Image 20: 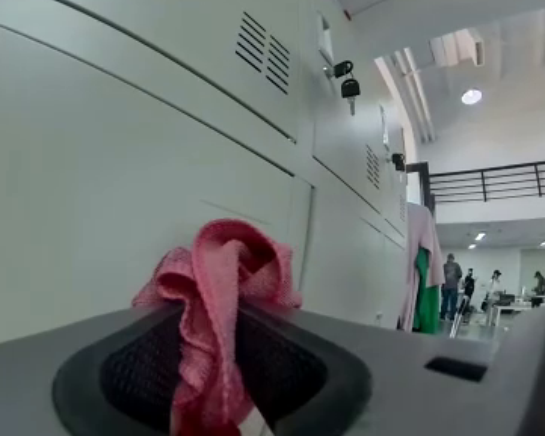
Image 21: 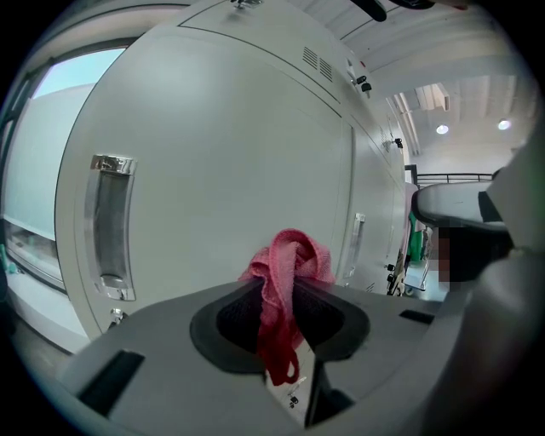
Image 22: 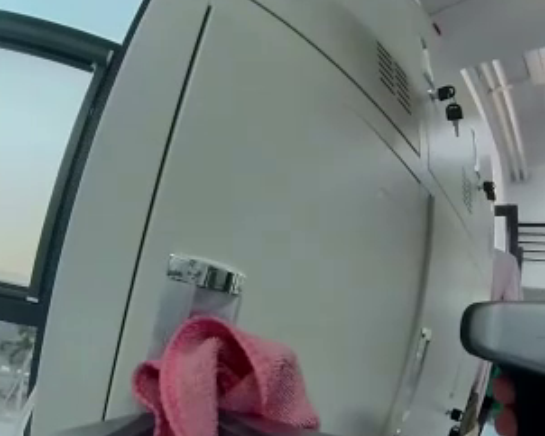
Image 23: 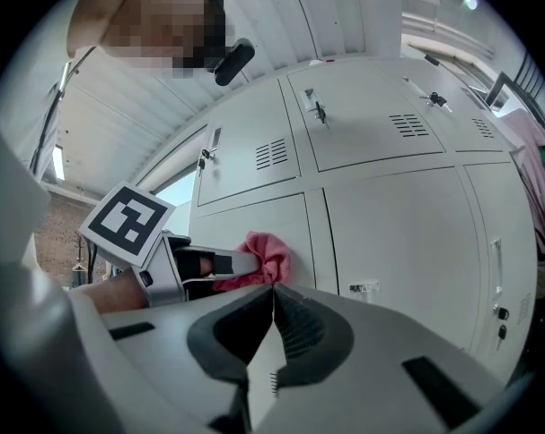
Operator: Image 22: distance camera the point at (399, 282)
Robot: About 256 mm.
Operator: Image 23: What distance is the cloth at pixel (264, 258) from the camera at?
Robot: About 180 mm.
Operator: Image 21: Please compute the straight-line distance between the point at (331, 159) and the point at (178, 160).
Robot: About 163 mm.
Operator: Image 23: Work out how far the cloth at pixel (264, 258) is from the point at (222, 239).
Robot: About 121 mm.
